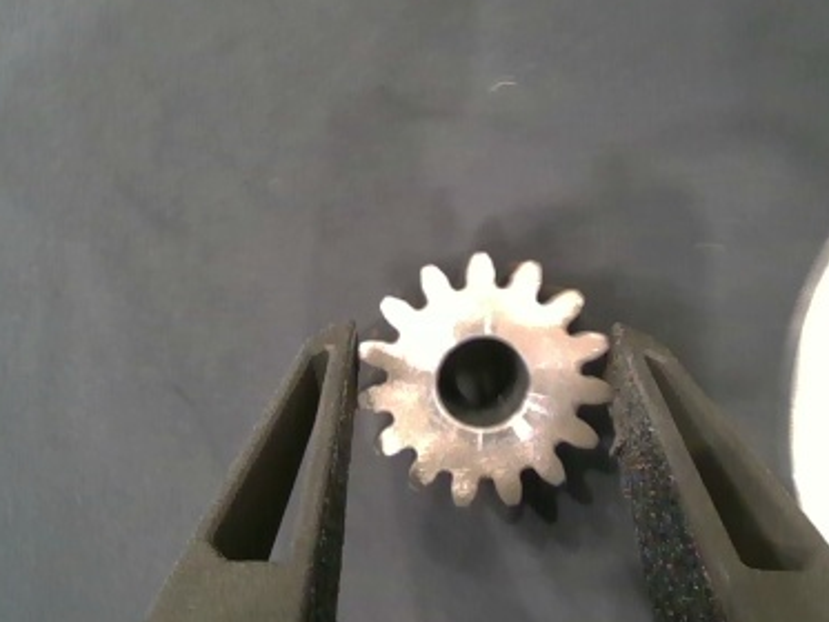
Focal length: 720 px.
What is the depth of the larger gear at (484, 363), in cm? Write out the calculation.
Real span ≈ 4.1 cm
Opposite edges: (480, 254), (490, 478)
Span in pixels = √((490 - 480)² + (478 - 254)²) = 224 px
Distance = focal length × real span / span in pixels = 720 × 4.1 / 224 = 13.2 cm
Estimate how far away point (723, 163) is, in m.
0.141
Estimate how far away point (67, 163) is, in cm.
15.6
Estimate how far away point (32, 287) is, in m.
0.160
